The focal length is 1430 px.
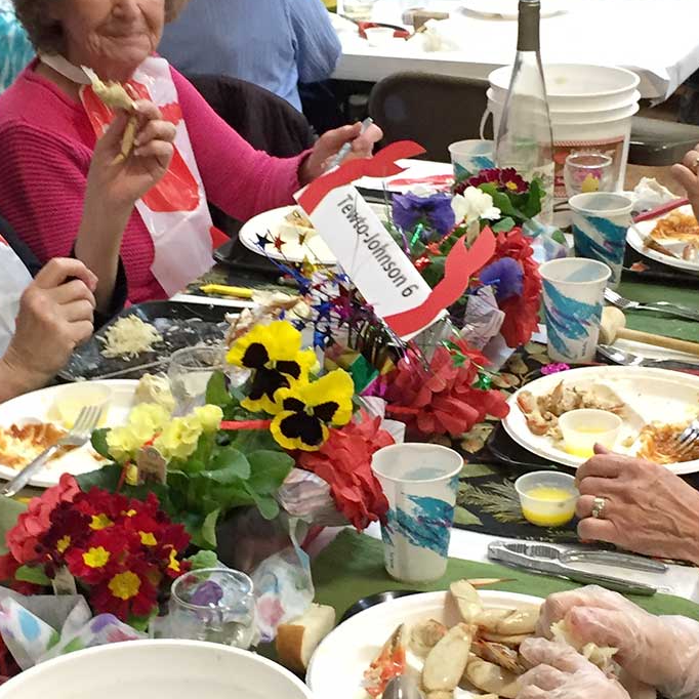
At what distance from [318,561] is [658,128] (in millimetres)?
2400

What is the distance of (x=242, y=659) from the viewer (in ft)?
3.24

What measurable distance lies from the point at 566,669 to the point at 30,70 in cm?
167

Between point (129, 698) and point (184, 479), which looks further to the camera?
point (184, 479)

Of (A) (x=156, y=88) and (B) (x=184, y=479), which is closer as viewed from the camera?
(B) (x=184, y=479)

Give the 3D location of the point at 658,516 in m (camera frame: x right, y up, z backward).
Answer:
(0.32, -0.17, -1.51)

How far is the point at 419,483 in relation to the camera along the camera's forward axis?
1.39 metres

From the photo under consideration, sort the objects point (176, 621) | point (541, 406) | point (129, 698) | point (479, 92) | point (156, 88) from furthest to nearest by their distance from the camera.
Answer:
point (479, 92), point (156, 88), point (541, 406), point (176, 621), point (129, 698)

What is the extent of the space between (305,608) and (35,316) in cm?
65

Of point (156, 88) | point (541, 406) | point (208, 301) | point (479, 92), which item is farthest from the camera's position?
point (479, 92)

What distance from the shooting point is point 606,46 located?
364 cm

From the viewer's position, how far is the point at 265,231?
2393mm

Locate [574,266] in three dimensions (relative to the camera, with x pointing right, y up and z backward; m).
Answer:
(0.30, 0.11, -1.92)

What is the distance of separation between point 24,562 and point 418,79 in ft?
7.17

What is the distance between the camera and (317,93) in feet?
12.6

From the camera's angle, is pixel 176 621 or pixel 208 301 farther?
pixel 208 301

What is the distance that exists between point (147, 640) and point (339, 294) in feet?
1.96

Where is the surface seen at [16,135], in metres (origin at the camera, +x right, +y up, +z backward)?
(-0.56, 0.36, -2.41)

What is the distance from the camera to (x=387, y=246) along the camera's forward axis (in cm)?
153

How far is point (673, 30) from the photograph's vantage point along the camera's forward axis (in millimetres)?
3812

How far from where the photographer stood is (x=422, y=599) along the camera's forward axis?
138 cm

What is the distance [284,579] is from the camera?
53.1 inches

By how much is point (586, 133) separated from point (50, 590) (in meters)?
1.29
